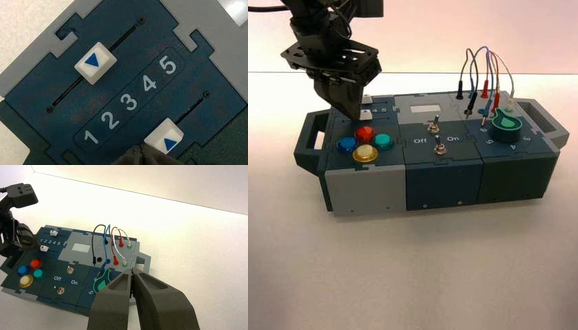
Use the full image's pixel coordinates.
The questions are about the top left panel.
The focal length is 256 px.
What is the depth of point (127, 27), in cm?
14.0
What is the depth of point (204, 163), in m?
0.153
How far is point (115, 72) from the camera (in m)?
0.143
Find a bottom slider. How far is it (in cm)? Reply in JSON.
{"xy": [164, 135], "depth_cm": 14.2}
